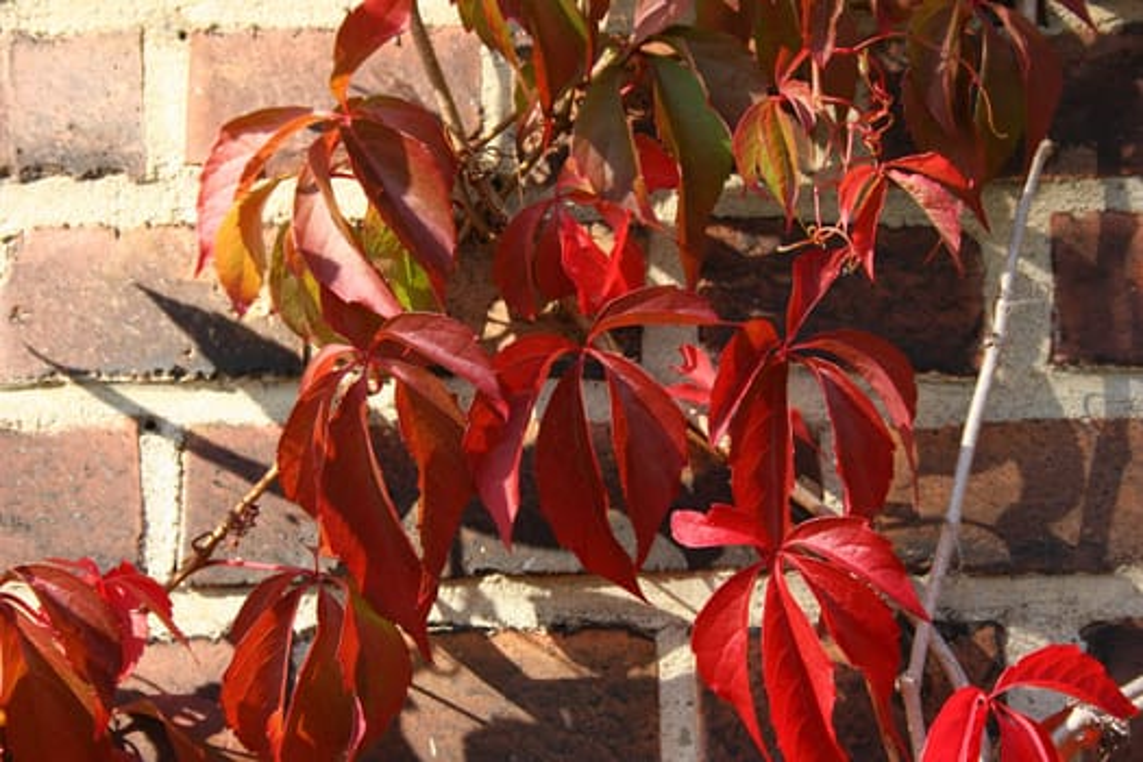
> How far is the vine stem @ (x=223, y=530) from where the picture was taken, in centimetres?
82.5 centimetres.
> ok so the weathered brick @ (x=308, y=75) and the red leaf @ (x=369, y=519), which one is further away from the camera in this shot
The weathered brick.
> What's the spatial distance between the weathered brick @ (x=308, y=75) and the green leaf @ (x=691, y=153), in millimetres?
161 millimetres.
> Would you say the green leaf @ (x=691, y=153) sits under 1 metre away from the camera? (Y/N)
Y.
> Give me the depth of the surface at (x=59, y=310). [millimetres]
856 millimetres.
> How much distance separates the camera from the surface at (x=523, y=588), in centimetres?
83.7 centimetres.
